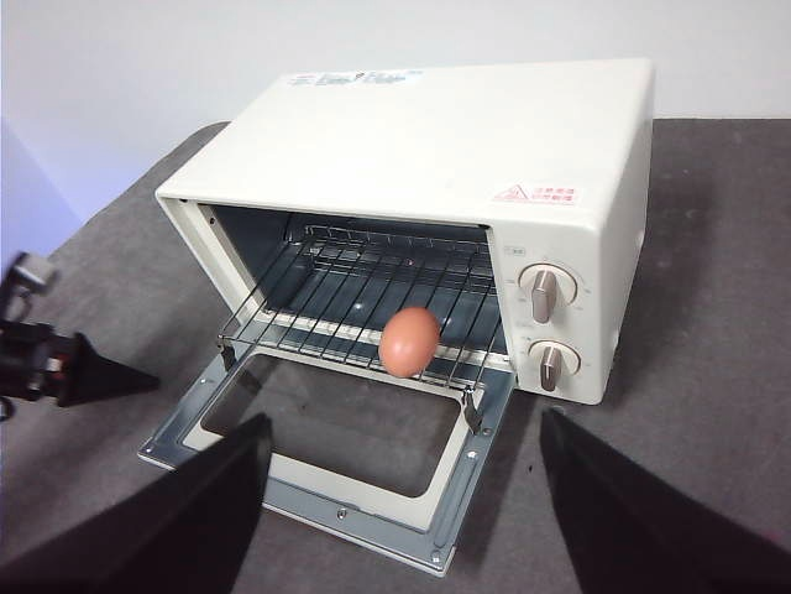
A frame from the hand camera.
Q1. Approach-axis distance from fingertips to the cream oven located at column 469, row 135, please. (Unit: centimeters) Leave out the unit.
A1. 31.6

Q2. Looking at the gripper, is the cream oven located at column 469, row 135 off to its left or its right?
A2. right

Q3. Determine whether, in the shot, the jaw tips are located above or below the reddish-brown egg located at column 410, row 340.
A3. below

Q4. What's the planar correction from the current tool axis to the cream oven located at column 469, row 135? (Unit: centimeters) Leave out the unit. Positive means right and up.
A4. 4.6, 3.4

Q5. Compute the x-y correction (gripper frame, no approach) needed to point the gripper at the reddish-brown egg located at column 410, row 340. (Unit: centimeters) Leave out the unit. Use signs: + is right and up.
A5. 0.4, -11.3

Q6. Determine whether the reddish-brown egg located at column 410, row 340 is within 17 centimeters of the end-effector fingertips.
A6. no

